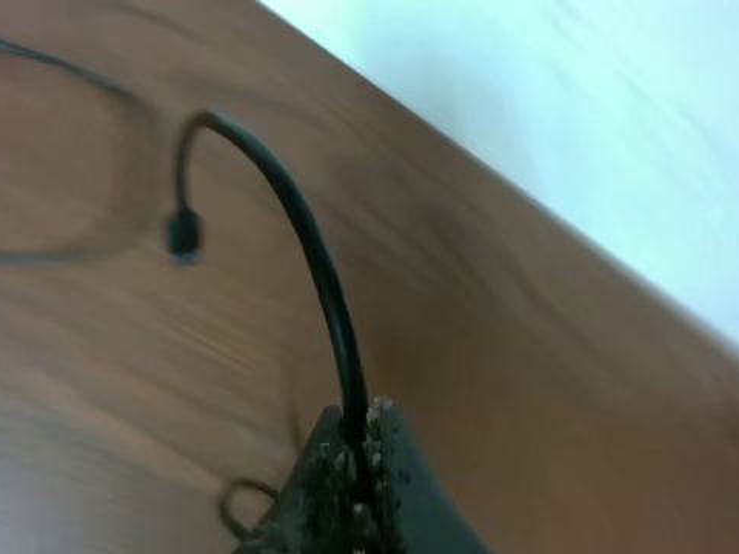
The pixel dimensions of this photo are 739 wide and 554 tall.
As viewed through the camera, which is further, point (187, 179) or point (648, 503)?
point (648, 503)

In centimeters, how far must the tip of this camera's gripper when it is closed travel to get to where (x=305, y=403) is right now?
26.3

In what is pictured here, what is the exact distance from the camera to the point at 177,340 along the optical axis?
324 mm

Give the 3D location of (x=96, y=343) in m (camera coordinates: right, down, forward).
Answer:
(-0.171, 0.042, 0.304)

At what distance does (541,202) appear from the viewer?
18.48 inches

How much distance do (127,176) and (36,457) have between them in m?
0.185

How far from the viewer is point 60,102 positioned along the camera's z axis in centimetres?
33.0

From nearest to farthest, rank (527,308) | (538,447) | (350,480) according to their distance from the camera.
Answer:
(350,480) < (538,447) < (527,308)

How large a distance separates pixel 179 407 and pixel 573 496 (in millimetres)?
325

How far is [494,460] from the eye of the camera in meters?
0.399

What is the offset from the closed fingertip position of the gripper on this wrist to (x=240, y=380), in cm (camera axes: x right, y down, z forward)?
(-8.3, 3.6, 24.0)

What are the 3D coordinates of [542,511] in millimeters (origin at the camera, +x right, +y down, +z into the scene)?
(138, 188, 405)

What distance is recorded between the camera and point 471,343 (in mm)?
417

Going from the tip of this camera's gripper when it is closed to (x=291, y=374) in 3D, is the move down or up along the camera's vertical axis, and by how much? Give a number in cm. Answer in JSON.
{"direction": "down", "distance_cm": 3.4}

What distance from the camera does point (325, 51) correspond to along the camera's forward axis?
431mm

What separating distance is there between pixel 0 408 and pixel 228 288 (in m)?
0.149

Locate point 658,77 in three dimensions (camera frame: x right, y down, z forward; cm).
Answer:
(18.6, -12.9, 32.6)

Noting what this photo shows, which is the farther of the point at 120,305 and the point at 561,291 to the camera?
the point at 561,291

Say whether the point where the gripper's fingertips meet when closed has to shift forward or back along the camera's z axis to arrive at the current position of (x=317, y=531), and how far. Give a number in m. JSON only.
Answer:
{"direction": "back", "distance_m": 0.040}

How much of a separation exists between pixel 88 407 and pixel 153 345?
0.168 ft

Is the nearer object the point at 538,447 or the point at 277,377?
the point at 277,377

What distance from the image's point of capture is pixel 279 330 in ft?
1.162

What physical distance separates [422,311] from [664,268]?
24.5 centimetres

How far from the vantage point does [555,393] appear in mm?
439

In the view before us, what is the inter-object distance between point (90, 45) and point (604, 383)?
506 millimetres

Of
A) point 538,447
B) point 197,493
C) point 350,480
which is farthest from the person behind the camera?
point 538,447

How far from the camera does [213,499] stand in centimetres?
31.0
